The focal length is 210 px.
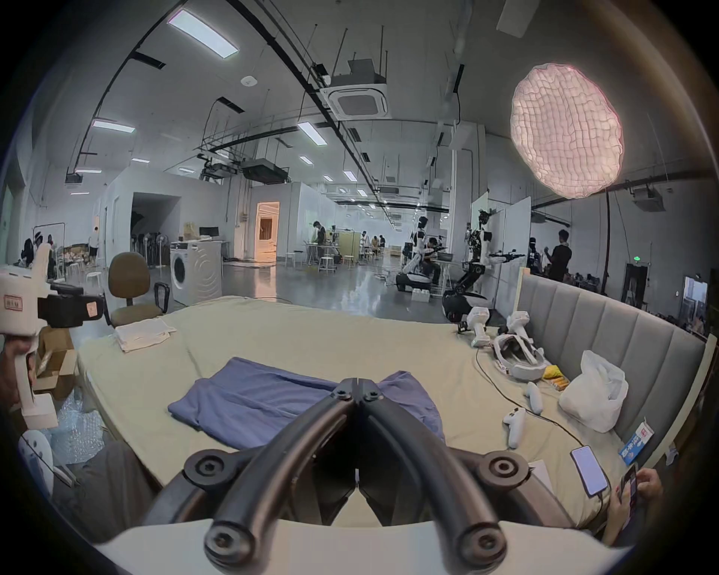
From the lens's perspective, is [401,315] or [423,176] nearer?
[401,315]

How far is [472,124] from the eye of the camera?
471.9 cm

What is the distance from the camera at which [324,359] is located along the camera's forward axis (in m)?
0.73

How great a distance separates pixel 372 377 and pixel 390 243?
7284 millimetres

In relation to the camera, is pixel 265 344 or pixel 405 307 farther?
pixel 405 307

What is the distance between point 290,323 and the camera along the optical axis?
101.8cm

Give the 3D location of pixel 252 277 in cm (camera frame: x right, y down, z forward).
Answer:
(-247.8, -22.9, 452.6)

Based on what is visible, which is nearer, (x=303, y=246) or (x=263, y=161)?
(x=263, y=161)

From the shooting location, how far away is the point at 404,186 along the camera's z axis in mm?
7641

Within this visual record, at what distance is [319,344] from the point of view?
841 millimetres

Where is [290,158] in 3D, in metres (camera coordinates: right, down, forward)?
(-2.640, -4.903, 6.833)

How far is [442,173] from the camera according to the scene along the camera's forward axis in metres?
6.48

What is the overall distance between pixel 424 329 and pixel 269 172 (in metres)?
7.29

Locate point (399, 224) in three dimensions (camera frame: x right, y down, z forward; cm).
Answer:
(145.5, -231.7, 741.6)

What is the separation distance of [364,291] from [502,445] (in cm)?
378.0

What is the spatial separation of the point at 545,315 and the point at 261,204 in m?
8.47

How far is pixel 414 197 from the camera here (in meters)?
7.51

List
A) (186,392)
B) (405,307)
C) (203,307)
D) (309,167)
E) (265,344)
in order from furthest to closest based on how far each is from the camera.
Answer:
(309,167) > (405,307) > (203,307) > (265,344) > (186,392)

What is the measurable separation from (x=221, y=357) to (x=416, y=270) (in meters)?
4.32

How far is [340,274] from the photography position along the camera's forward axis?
5.82 metres

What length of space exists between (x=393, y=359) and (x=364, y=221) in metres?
7.38

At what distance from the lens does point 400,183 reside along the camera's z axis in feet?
25.29

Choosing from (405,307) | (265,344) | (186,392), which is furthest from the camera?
(405,307)
